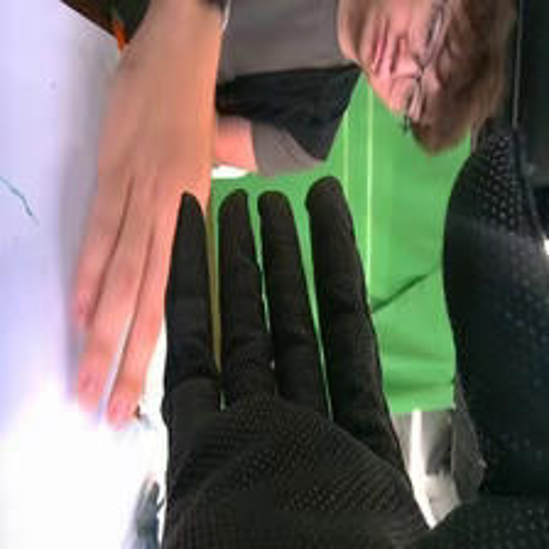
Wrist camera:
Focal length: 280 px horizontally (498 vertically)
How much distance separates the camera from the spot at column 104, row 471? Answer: The camera is 8.5 inches from the spot at column 104, row 471.
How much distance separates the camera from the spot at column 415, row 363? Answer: The camera is 58.9 inches from the spot at column 415, row 363.
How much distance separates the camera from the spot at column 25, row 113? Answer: The camera is 6.3 inches from the spot at column 25, row 113.
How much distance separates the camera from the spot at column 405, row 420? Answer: The camera is 116.7 inches from the spot at column 405, row 420.
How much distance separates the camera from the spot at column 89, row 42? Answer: The camera is 8.3 inches from the spot at column 89, row 42.
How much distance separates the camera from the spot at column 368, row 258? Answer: The camera is 57.5 inches from the spot at column 368, row 258.
